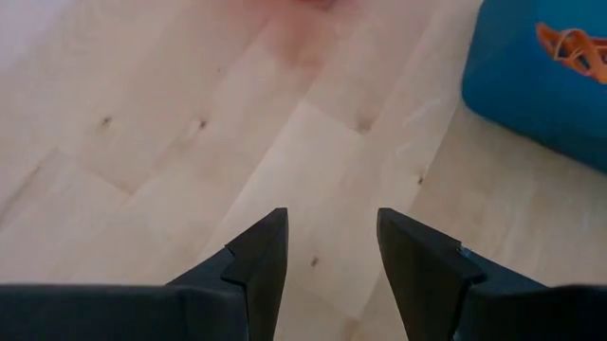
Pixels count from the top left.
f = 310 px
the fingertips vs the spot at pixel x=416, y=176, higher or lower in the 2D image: lower
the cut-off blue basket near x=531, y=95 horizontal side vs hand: right
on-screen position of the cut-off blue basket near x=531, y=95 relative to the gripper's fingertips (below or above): above
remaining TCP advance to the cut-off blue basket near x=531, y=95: 0.086 meters
